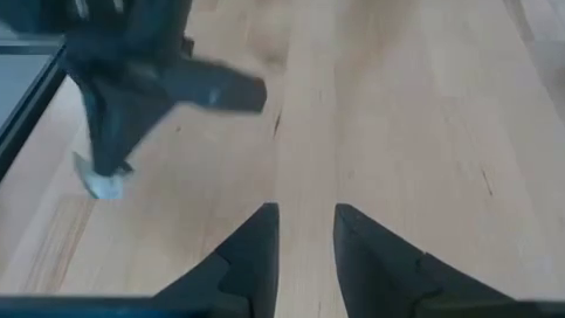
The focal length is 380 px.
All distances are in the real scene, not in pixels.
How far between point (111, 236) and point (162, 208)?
4.1 cm

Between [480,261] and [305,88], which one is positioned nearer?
[480,261]

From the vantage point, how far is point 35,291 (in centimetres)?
25.0

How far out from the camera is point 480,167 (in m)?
0.30

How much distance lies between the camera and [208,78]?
19.0cm

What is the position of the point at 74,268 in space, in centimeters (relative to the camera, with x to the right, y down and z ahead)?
(-14.6, 7.7, 25.9)

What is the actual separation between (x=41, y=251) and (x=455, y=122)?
0.34m

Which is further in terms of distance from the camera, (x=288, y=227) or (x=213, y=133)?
(x=213, y=133)

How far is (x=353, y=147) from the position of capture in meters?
0.32

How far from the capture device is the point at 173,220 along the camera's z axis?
280 mm

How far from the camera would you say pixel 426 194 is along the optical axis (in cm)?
28.4

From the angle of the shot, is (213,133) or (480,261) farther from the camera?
(213,133)

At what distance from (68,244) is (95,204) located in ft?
0.12

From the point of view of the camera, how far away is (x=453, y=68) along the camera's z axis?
1.210 feet

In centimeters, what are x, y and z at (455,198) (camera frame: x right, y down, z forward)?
(12.7, 2.9, 28.1)

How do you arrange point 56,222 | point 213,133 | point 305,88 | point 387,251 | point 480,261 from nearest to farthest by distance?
point 387,251 < point 480,261 < point 56,222 < point 213,133 < point 305,88

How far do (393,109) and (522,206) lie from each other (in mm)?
126

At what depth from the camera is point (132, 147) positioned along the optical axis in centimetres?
24.6

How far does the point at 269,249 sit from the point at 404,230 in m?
0.21

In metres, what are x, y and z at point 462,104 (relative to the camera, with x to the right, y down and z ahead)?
(0.159, -0.048, 0.339)

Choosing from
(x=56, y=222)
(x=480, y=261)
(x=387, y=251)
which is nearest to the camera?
(x=387, y=251)

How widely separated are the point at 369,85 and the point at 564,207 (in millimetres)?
180

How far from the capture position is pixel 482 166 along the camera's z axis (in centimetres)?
29.7
